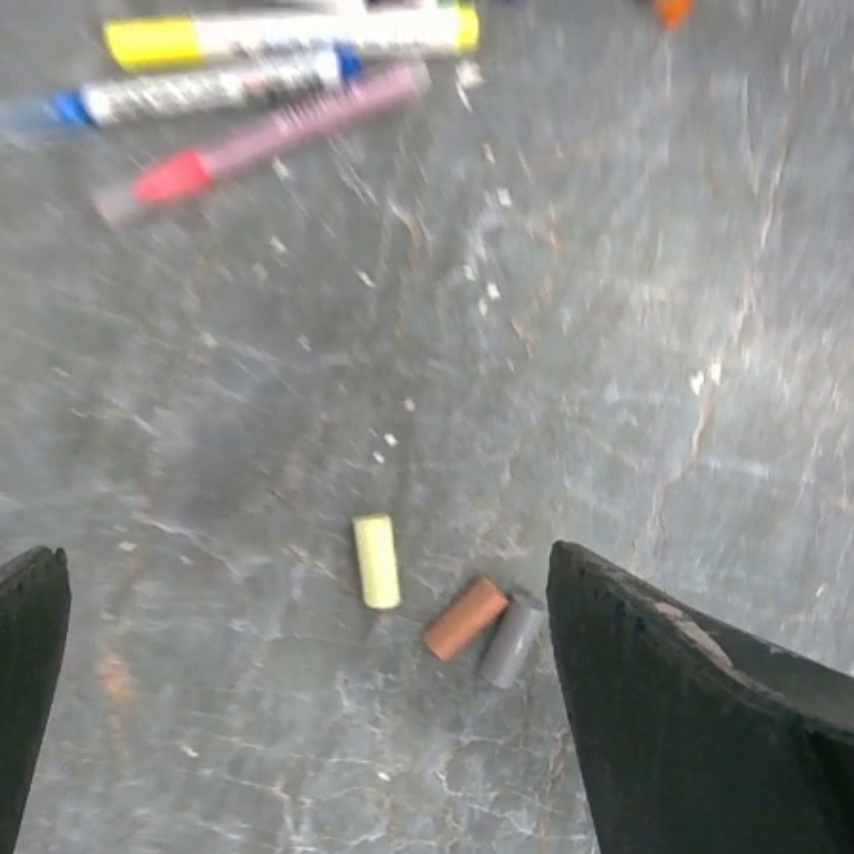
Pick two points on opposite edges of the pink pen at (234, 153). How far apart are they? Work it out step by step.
Physical size ≈ 12.1 cm
Edge pixels: (100, 213), (427, 68)
Apparent size = √((427 - 100)² + (213 - 68)²) = 358 px
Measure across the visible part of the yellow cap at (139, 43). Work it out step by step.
Physical size ≈ 3.1 cm
Edge pixels: (107, 45), (196, 40)
Apparent size = √((196 - 107)² + (45 - 40)²) = 89 px
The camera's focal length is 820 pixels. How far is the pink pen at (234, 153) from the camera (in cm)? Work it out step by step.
Depth = focal length · physical size / apparent size = 820 · 12.1 / 358 = 27.7 cm
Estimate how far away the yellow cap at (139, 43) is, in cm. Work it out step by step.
Depth = focal length · physical size / apparent size = 820 · 3.1 / 89 = 28.6 cm
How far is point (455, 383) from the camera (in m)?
0.282
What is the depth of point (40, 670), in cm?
13.2
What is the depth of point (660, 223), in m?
0.271
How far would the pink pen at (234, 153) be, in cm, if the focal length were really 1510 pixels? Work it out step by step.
Depth = focal length · physical size / apparent size = 1510 · 12.1 / 358 = 51.0 cm
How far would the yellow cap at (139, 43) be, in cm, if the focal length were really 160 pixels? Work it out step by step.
Depth = focal length · physical size / apparent size = 160 · 3.1 / 89 = 5.6 cm
